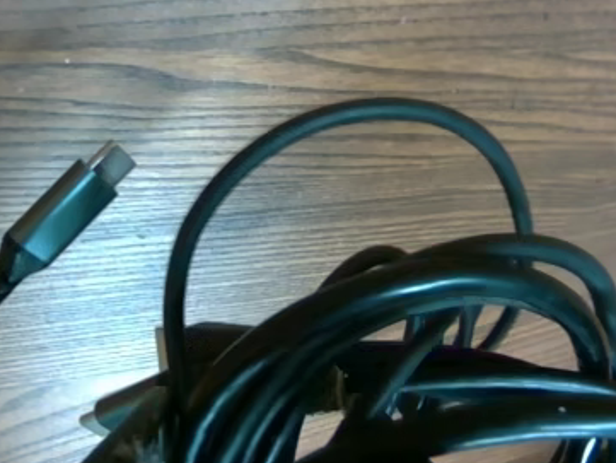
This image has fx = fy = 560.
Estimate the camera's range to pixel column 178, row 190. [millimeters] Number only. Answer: 237
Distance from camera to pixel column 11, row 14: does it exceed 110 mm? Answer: yes
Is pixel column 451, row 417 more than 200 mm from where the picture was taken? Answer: no
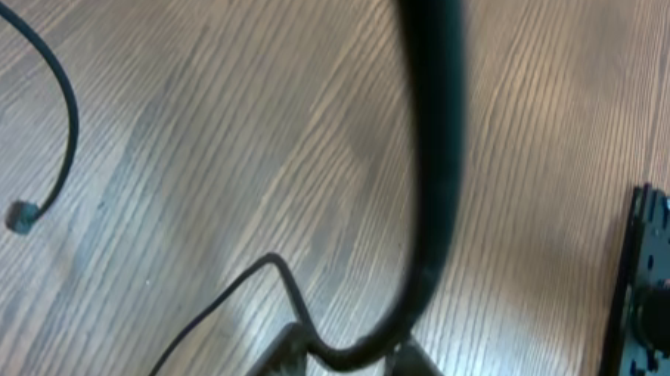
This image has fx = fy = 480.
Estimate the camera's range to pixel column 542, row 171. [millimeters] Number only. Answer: 505
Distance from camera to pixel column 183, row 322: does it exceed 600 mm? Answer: no
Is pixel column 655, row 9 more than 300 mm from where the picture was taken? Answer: yes
